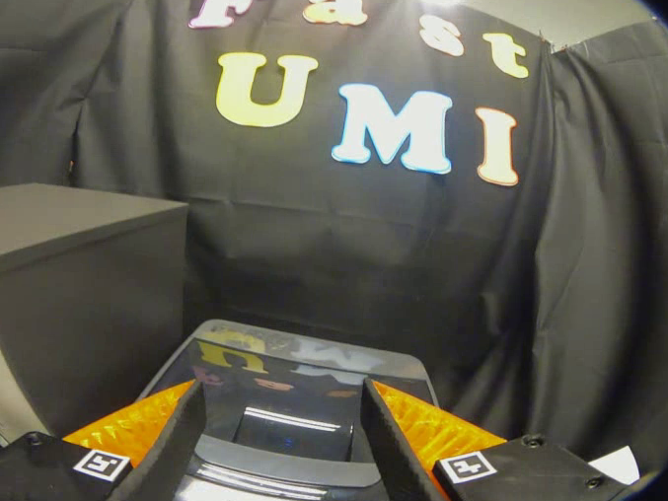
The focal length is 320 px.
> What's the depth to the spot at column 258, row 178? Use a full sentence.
The distance from the camera to the spot at column 258, row 178 is 572 mm.
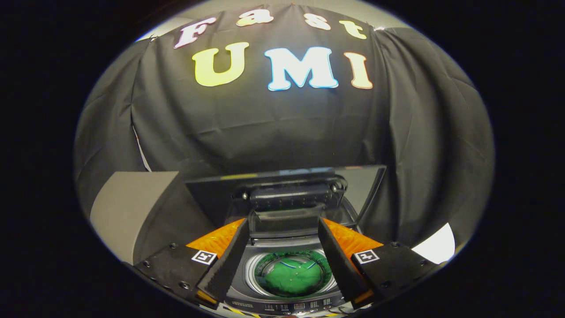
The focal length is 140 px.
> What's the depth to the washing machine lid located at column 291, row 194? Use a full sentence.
The distance from the camera to the washing machine lid located at column 291, row 194 is 234 mm.
